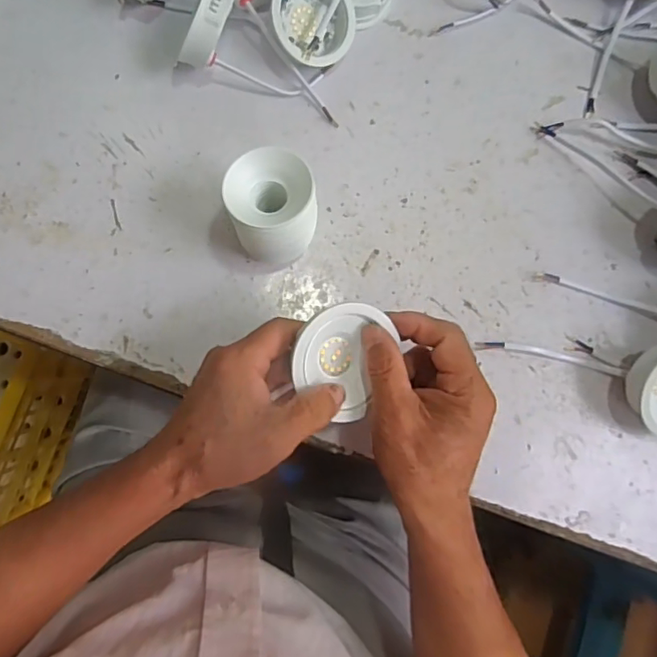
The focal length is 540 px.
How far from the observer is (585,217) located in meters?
0.45

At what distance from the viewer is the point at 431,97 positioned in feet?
1.45

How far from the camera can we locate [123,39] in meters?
0.41

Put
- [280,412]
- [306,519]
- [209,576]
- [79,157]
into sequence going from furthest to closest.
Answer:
[306,519] > [79,157] > [209,576] > [280,412]

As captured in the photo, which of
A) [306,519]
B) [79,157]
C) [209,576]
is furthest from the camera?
[306,519]

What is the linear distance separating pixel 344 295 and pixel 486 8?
0.905 ft

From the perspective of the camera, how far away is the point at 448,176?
17.21 inches

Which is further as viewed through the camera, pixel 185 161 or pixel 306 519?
pixel 306 519

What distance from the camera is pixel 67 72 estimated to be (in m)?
0.40

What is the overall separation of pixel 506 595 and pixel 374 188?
105.2cm

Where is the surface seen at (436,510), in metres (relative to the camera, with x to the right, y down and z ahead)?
(0.059, 0.100, 0.327)

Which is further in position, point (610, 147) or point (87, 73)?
point (610, 147)

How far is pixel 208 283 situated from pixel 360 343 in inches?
5.10

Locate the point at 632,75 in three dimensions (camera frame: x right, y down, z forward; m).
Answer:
(0.255, -0.217, 0.469)

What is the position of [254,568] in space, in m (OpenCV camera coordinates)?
(-0.050, 0.152, 0.365)

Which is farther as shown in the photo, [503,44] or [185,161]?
[503,44]

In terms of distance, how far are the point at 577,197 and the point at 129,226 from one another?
0.36m

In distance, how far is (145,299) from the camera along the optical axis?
0.39 meters

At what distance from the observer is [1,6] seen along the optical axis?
1.285 ft

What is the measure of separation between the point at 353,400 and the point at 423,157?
0.694ft

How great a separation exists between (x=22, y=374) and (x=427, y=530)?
56.4 cm

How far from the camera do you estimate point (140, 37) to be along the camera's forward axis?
41.0 cm

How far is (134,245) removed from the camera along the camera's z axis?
39.3 cm
